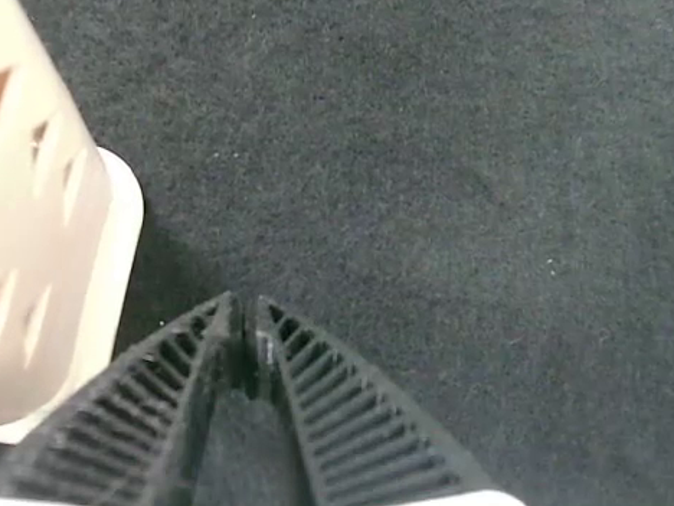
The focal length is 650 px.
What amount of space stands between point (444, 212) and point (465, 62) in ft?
0.150

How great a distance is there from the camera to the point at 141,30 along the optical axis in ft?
0.572

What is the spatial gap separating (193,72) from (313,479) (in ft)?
0.398

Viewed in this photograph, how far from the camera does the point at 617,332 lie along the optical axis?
171mm

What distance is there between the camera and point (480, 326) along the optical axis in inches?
6.57

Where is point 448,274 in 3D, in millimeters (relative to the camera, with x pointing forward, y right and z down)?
(169, 29, 5)

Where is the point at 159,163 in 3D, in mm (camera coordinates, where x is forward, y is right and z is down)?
(166, -46, -23)

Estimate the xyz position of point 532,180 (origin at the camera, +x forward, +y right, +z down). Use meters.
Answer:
(0.179, 0.053, -0.020)

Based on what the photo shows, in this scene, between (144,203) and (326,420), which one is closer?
(326,420)

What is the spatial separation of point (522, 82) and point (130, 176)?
0.111 metres

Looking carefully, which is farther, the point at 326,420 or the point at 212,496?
the point at 212,496

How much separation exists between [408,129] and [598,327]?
0.071 metres

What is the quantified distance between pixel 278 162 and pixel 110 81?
0.165 feet

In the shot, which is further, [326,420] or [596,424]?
[596,424]

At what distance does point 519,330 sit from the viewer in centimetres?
16.8

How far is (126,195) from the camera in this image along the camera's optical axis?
0.515ft

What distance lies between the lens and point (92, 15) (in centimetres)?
17.4

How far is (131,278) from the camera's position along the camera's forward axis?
157 millimetres

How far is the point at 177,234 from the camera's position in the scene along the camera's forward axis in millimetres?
162

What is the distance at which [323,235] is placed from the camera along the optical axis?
16.7cm

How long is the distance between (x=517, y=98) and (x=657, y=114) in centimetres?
4.1
